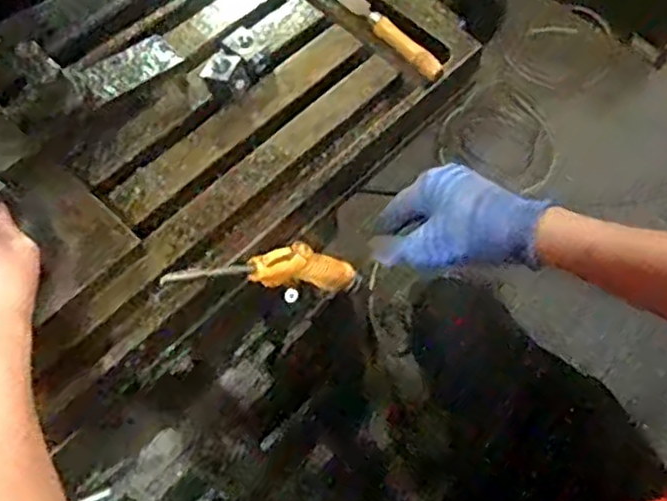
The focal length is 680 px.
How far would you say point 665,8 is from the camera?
1426mm

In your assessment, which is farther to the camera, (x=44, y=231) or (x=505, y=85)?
(x=505, y=85)

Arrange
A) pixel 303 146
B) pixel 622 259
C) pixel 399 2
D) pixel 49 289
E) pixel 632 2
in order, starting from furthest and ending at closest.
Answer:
pixel 632 2 > pixel 399 2 > pixel 303 146 > pixel 49 289 > pixel 622 259

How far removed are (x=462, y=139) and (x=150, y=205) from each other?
1101 mm

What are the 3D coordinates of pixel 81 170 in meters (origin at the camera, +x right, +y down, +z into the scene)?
(-0.192, -0.063, 0.544)

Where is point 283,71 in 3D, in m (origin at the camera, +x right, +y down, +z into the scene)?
(-0.043, -0.156, 0.589)

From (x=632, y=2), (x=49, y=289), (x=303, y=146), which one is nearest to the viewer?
(x=49, y=289)

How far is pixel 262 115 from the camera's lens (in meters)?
0.564

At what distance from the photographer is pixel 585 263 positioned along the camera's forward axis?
0.455m

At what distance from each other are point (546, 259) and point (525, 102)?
1.239 m

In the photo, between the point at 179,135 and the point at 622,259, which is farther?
the point at 179,135

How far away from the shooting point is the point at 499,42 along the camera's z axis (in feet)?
5.034

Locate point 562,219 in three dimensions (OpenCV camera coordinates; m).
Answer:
(0.160, -0.022, 0.462)

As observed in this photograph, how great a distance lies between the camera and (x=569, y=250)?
17.93 inches

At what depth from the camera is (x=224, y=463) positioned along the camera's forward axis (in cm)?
66.1

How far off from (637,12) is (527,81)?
12.19 inches

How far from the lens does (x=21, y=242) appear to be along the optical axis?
45.8cm

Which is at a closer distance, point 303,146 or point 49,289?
point 49,289

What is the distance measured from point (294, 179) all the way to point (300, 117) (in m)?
0.052

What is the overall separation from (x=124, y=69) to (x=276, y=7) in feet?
0.520

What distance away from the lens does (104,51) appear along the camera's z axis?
61.2cm

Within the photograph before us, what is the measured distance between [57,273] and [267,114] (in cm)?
19.7

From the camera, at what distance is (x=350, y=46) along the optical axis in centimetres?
59.5
